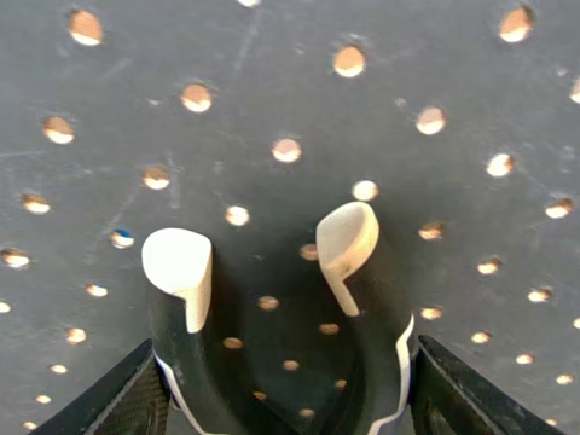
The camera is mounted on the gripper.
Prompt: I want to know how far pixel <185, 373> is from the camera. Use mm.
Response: It's about 82 mm away.

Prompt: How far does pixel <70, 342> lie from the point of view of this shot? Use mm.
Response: It's 99 mm away.

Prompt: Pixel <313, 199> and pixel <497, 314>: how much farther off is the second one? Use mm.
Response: Around 21 mm, I think.

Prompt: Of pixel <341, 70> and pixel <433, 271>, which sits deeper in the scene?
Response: Pixel <433, 271>, by depth.

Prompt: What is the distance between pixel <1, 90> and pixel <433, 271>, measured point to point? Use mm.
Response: Around 90 mm, point to point.

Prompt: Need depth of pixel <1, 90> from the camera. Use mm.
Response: Approximately 63 mm.

